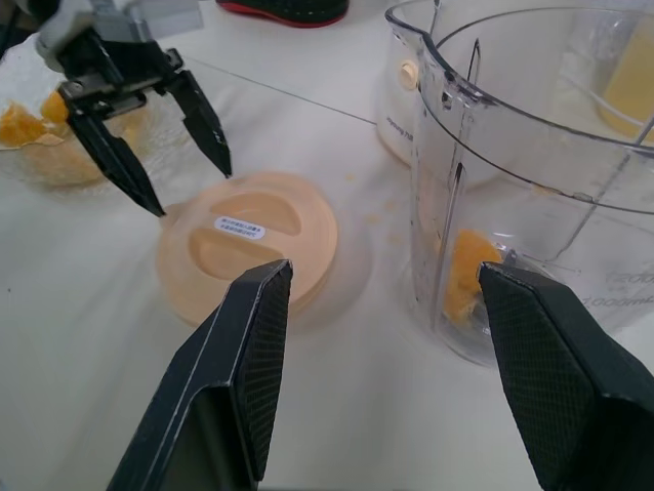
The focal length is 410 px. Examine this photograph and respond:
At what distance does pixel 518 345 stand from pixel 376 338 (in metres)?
0.183

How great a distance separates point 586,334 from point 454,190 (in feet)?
0.303

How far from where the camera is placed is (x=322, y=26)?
1.774ft

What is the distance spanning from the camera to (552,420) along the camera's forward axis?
67mm

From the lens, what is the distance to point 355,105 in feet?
1.387

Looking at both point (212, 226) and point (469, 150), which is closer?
point (469, 150)

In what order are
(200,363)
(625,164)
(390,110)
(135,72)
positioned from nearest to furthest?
1. (200,363)
2. (625,164)
3. (135,72)
4. (390,110)

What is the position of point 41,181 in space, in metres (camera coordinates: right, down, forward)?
(-0.253, -0.056, 0.352)

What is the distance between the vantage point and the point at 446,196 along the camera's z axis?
15.8 cm

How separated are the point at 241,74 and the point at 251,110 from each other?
0.252ft

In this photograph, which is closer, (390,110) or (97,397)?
(97,397)

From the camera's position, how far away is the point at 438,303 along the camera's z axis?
24.8 centimetres

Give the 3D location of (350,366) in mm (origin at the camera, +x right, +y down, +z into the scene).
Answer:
(14, 74, 246)

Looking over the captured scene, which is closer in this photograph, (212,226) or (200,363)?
(200,363)

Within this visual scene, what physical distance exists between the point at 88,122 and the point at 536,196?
0.234m

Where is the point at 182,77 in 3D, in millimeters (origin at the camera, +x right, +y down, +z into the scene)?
(-94, -110, 262)

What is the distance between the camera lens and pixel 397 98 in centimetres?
31.8

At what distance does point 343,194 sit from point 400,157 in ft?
0.194

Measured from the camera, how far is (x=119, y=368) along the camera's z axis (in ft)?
0.821

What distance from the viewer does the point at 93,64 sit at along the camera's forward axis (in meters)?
0.220

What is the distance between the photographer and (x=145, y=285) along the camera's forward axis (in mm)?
287

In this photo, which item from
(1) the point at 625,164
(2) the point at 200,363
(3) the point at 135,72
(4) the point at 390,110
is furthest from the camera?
(4) the point at 390,110

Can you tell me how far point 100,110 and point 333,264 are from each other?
177mm
